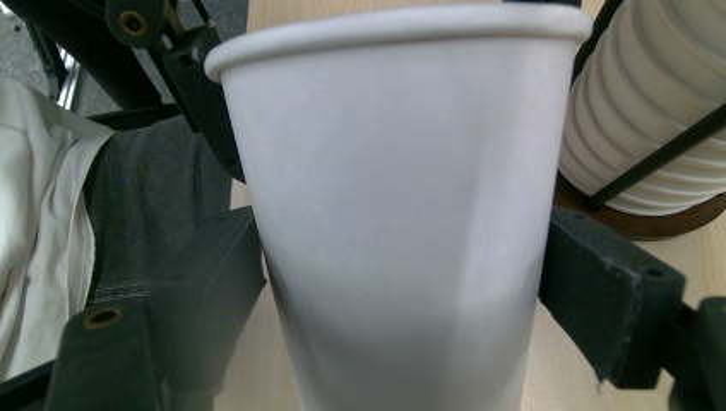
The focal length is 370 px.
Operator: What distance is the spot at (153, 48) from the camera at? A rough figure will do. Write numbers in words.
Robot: three inches
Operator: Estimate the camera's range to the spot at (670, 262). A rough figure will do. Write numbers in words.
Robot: eight inches
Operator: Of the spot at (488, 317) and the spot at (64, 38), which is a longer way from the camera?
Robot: the spot at (64, 38)
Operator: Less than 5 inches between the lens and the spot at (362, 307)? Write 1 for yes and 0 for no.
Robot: 1
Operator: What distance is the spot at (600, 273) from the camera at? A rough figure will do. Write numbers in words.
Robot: three inches
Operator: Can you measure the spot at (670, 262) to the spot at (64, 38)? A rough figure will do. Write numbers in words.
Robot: twenty-one inches
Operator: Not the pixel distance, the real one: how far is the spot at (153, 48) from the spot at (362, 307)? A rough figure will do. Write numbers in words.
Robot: three inches
